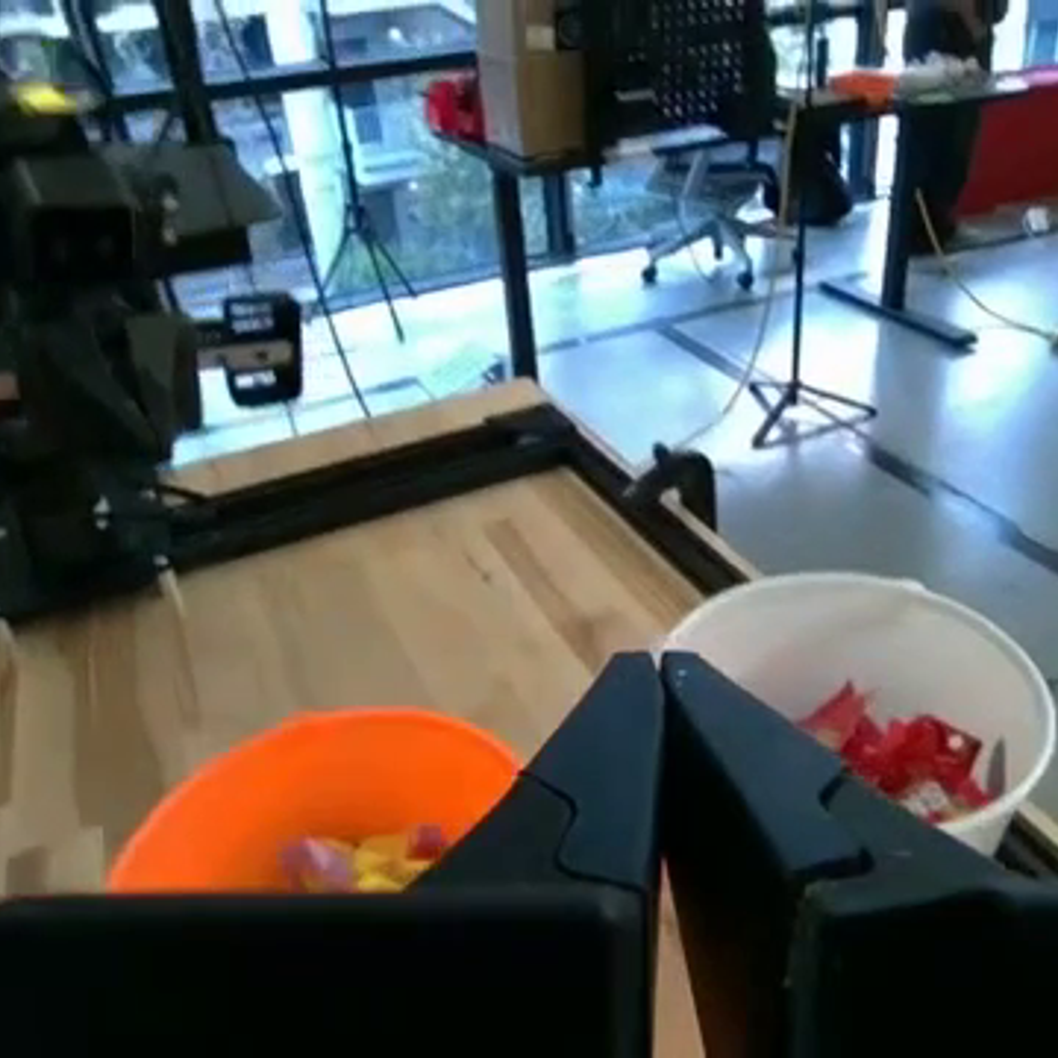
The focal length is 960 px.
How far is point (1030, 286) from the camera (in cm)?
350.0
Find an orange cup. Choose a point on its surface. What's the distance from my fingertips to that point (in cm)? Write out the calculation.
Where the fingertips would meet: pixel (669, 690), depth ≈ 10.9 cm
Orange cup: pixel (354, 774), depth ≈ 37.0 cm
Ahead = object depth − fingertip depth = 37.0 − 10.9 = 26.1 cm
Right of the fingertips ≈ -9.7 cm
Down from the fingertips ≈ 7.7 cm
Distance = √(ahead² + right² + down²) = √(26.1² + (-9.7)² + 7.7²) = 28.9 cm
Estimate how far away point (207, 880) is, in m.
0.335
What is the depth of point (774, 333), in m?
3.303
